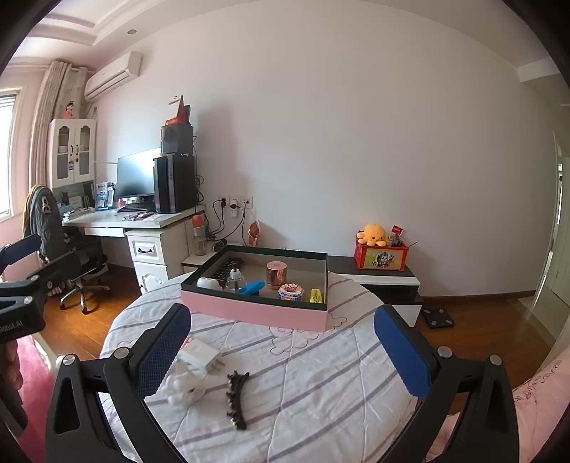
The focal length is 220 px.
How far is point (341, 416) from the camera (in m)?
0.196
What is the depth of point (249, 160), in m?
1.422
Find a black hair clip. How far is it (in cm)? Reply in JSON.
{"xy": [236, 380], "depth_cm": 24.9}
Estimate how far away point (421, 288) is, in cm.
151.1
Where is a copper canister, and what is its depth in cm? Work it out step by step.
Pixel: (276, 269)
Edges: (275, 290), (277, 261)
Apparent span = √((277 - 275)² + (290 - 261)²) = 29 px
Physical span ≈ 6.5 cm
Depth = focal length × physical span / apparent span = 220 × 6.5 / 29 = 49.3 cm
